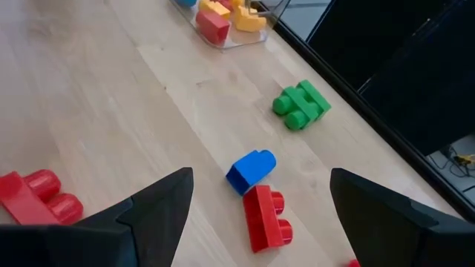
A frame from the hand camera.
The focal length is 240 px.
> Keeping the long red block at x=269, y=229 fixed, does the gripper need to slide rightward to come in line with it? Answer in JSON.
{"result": true}
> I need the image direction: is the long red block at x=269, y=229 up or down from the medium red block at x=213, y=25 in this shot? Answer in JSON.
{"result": "down"}
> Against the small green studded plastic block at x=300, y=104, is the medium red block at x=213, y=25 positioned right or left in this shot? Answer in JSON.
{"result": "left"}
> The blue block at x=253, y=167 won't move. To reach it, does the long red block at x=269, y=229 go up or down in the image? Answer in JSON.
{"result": "up"}
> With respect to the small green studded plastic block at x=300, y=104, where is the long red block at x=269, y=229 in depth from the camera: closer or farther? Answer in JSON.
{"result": "closer"}
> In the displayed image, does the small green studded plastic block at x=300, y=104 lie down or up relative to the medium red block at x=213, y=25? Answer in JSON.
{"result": "down"}
